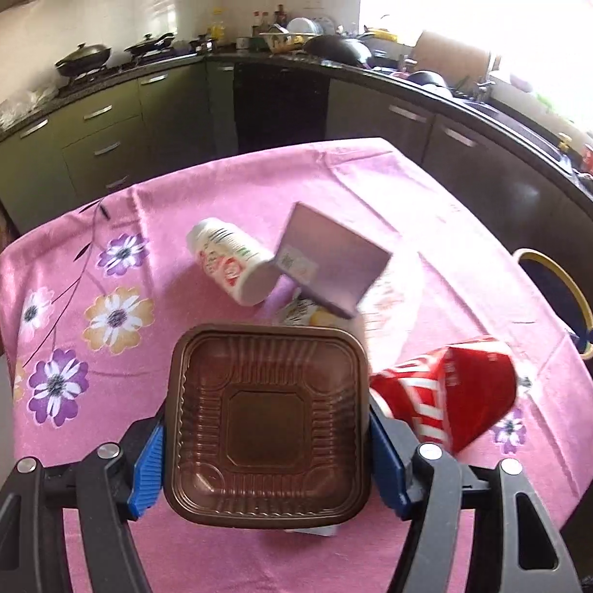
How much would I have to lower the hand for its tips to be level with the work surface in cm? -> 7.4 cm
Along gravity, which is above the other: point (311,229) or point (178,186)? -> point (311,229)
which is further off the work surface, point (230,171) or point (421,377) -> point (421,377)
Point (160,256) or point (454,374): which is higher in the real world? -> point (454,374)
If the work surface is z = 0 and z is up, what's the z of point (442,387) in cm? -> 5.4 cm
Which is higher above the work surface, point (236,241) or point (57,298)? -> point (236,241)
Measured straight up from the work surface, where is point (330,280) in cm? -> 5.3 cm
